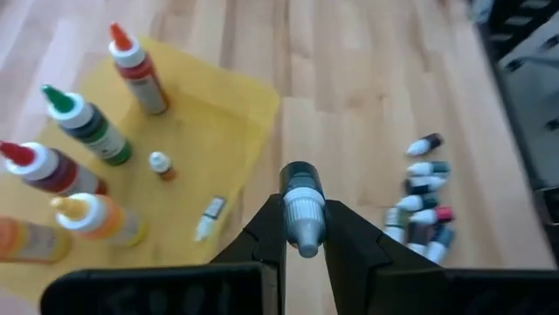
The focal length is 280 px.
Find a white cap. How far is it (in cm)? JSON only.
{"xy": [37, 171], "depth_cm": 21.4}
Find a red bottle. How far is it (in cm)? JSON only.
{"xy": [134, 66], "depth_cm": 26.9}
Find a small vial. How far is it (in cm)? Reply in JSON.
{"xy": [160, 161], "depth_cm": 27.9}
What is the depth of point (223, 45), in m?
0.395
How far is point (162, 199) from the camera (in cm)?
30.8
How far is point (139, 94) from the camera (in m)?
0.302
